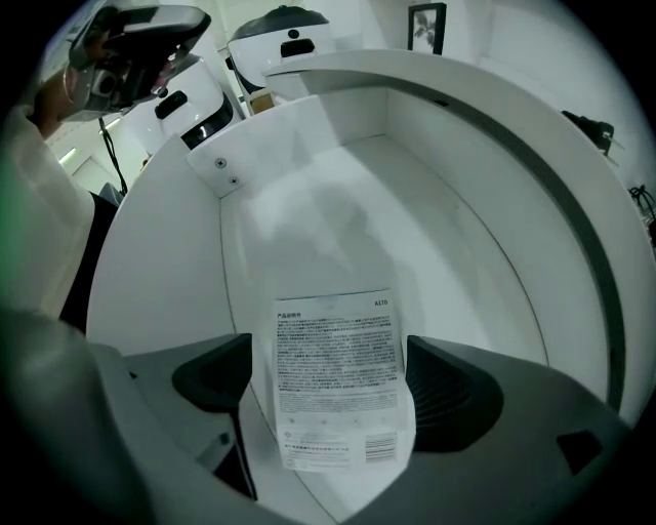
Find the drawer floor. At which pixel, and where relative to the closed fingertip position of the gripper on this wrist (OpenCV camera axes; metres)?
(410, 215), offset (0.089, -0.098, 0.030)

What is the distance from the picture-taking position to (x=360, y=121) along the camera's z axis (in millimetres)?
171

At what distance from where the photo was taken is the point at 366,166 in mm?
170

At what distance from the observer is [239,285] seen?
0.138m

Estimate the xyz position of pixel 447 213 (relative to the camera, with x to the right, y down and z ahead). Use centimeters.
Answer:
(12.5, -4.9, 13.2)

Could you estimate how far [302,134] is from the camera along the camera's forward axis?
16.5cm

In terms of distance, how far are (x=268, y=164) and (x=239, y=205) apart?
0.221ft

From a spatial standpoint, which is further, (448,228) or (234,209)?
(234,209)

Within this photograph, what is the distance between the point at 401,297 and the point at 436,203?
10.9cm

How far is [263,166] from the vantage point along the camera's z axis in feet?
0.593

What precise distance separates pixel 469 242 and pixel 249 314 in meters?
0.219

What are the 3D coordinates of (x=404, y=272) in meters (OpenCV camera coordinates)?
(0.064, 0.009, 0.119)

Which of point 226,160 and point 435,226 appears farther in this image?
point 226,160

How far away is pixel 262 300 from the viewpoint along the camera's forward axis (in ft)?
0.425

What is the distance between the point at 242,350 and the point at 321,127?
24.3cm

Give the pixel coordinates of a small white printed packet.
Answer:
(333, 337)

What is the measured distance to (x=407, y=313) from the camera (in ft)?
0.355

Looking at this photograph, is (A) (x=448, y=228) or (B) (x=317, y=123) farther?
(B) (x=317, y=123)

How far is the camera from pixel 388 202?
0.479ft
